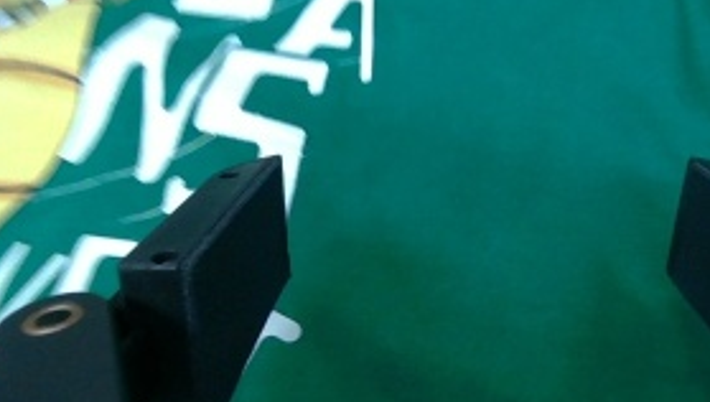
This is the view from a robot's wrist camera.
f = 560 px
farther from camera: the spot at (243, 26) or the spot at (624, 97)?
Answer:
The spot at (243, 26).
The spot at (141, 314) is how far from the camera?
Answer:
70 millimetres.
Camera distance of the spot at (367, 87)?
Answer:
135 millimetres.
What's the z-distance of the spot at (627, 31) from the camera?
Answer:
132 millimetres.
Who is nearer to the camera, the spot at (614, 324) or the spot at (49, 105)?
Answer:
The spot at (614, 324).
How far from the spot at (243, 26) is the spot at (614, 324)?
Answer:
115 millimetres.
